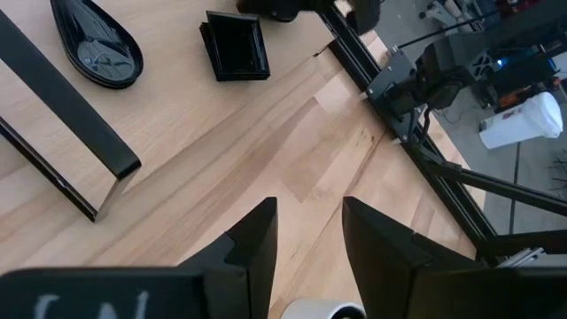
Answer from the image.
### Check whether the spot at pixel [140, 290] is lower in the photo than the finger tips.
yes

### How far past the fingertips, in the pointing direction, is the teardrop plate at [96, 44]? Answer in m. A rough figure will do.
roughly 0.15 m

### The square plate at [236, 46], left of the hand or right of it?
left

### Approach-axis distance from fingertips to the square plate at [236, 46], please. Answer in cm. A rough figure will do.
roughly 23 cm

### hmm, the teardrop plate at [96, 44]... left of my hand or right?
left

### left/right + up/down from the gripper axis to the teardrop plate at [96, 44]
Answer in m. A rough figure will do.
0.16 m to the left and 0.07 m up

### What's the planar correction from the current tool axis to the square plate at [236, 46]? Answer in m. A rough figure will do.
0.06 m to the left and 0.07 m up

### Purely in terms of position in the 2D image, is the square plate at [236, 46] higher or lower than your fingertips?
higher

